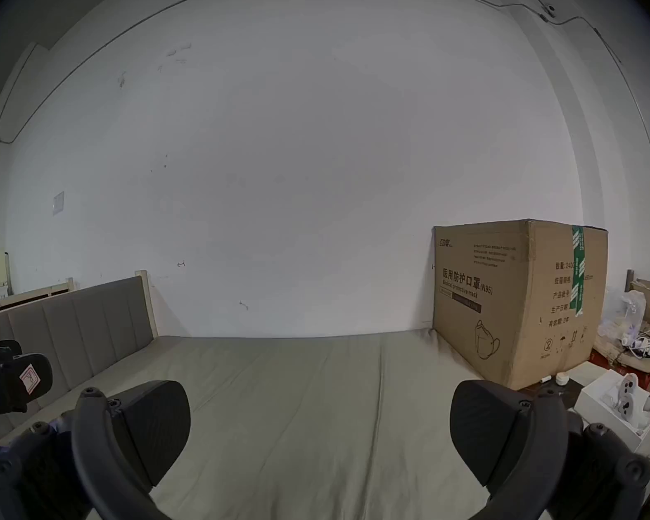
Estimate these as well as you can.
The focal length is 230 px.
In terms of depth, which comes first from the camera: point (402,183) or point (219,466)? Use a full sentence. Looking at point (402,183) and point (219,466), the camera sits closer to point (219,466).
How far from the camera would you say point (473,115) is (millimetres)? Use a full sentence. By my estimate, point (473,115) is 968 millimeters from the camera.
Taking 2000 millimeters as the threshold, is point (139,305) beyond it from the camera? No.
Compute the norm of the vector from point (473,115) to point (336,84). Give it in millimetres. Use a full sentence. The Euclidean distance from point (473,115) to point (336,84) measures 759 millimeters.
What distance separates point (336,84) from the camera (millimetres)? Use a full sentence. The camera is separated from point (336,84) by 979 millimeters.
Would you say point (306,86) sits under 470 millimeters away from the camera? No.
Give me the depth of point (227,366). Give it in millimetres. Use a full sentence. The camera depth at point (227,366) is 777 millimeters.
